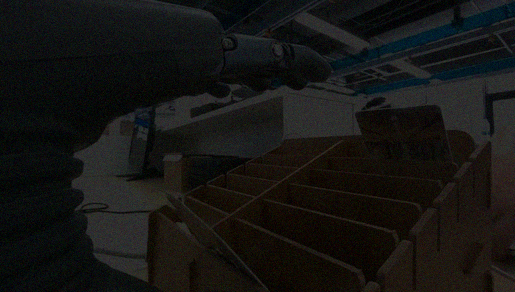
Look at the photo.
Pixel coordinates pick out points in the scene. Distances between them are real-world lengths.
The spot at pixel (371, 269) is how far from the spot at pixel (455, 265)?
4.9 cm

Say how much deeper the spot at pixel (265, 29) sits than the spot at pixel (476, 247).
284.6 cm

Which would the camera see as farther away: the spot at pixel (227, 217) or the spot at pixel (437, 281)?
the spot at pixel (227, 217)

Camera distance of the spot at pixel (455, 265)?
12.8 cm

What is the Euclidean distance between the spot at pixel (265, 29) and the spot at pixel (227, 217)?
315.0 cm

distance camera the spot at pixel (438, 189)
13.3 cm

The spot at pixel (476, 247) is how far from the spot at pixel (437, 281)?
5.3 cm

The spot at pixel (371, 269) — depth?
11.5 cm

